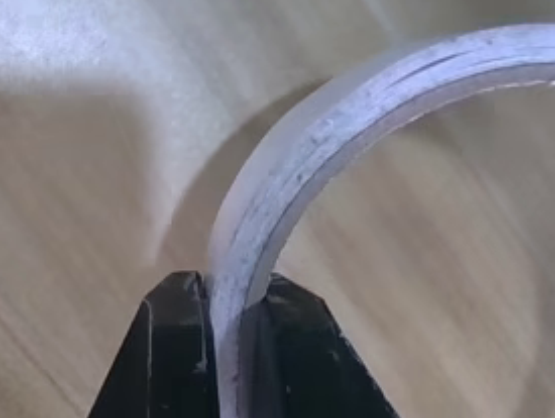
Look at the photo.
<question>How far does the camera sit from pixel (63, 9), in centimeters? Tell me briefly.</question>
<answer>Pixel (63, 9) appears at a camera distance of 13.2 cm.</answer>
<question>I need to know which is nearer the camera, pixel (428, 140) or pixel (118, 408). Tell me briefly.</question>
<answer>Of pixel (428, 140) and pixel (118, 408), the one in front from the camera's view is pixel (118, 408).</answer>
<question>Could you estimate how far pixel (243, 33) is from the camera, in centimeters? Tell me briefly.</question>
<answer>Relative to the camera, pixel (243, 33) sits at a depth of 14.3 cm.</answer>
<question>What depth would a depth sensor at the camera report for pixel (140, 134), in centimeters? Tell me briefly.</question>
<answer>The range from the camera to pixel (140, 134) is 13.7 cm.</answer>
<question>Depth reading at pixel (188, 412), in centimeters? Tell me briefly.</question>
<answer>Pixel (188, 412) sits 8.5 cm from the camera.</answer>
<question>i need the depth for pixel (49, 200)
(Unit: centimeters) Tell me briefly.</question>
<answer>The z-distance from the camera to pixel (49, 200) is 13.2 cm.</answer>
